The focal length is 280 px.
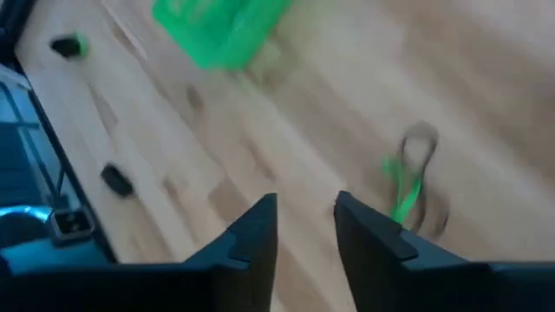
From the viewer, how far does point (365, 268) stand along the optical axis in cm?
7.5

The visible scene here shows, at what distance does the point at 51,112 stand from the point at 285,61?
1.507ft

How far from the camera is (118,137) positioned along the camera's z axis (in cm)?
40.2

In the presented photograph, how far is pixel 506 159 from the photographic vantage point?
201mm

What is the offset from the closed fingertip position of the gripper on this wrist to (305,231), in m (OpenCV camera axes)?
(0.011, 0.054, 0.160)

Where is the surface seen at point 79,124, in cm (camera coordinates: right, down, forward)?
(-32.9, -5.1, 44.9)

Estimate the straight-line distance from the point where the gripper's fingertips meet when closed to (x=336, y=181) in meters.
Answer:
0.15

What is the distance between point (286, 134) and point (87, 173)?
349 mm

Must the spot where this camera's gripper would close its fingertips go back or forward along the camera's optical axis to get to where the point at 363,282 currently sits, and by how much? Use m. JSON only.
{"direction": "back", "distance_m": 0.033}

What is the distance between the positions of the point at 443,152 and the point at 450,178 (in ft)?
0.07

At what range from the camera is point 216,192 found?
0.32 meters

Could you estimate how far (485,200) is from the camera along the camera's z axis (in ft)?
0.68

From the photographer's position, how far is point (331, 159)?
26.0cm

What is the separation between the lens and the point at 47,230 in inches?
14.85

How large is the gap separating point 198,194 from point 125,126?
164 mm

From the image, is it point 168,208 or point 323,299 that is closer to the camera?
point 323,299

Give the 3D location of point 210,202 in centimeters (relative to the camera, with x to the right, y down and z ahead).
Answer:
(-8.4, 5.3, 32.3)

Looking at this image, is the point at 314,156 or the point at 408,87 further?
the point at 314,156

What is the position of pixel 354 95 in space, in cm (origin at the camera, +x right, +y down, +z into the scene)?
(6.3, -5.4, 25.2)

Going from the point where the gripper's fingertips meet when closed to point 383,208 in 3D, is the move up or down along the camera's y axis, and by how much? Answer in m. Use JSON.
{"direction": "down", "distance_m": 0.026}

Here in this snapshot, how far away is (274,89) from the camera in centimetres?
28.9

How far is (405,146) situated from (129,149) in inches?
13.89

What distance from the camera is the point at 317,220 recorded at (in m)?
0.26

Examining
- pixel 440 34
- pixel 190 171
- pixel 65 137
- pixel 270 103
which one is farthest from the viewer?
pixel 65 137

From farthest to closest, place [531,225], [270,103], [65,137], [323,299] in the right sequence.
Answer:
[65,137]
[270,103]
[323,299]
[531,225]

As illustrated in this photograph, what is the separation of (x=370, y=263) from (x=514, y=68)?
21.3 centimetres

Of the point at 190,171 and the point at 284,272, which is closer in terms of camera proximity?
the point at 284,272
